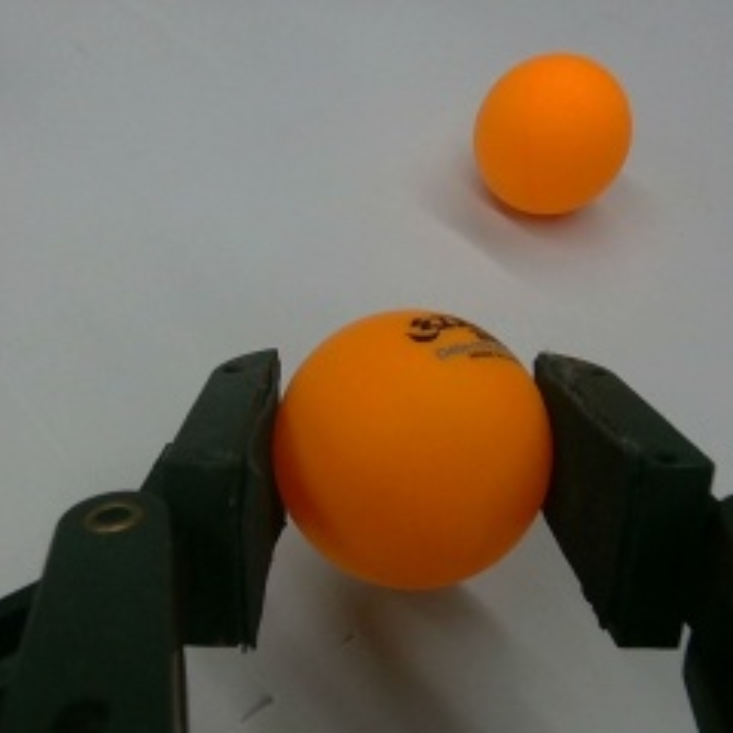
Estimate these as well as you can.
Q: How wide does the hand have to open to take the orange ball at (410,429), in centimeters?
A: 3.3 cm
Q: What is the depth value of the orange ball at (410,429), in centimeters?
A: 6.9 cm
